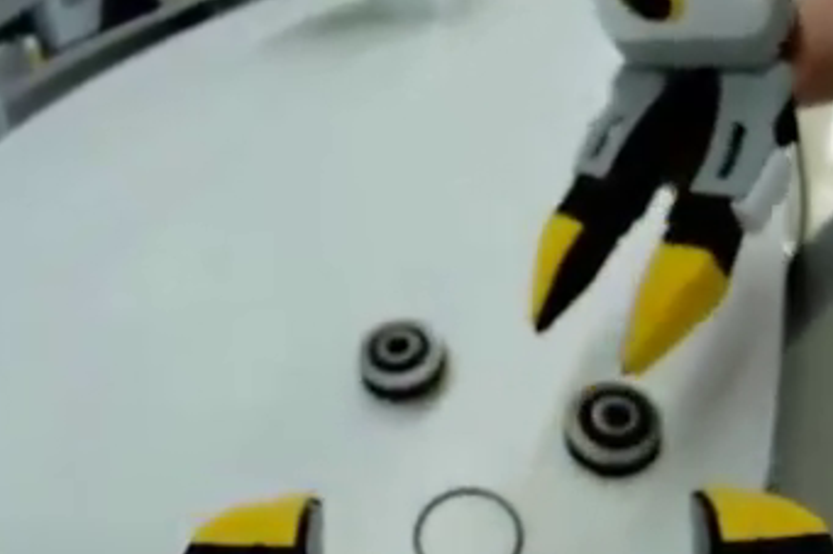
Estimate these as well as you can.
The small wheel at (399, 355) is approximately 41 millimeters in width.
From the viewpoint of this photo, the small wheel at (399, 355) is 244 millimeters away.
